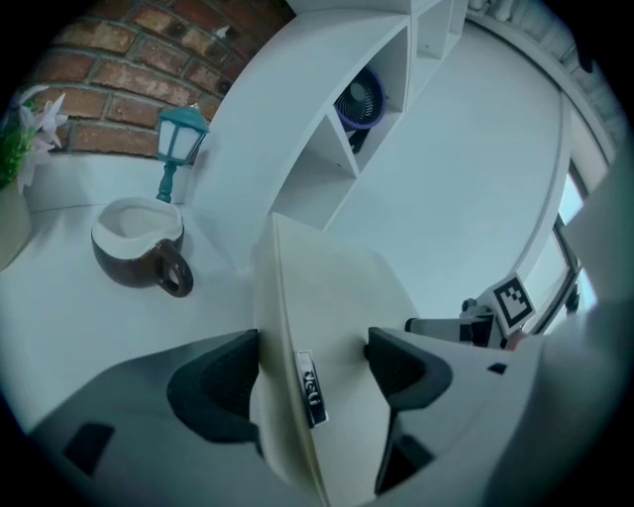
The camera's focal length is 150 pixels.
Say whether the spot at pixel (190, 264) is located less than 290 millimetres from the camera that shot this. yes
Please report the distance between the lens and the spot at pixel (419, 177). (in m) 0.458 metres
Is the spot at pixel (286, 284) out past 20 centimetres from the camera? no
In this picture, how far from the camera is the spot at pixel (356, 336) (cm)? 9.1 centimetres
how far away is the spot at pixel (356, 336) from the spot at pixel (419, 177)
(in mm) 616 millimetres
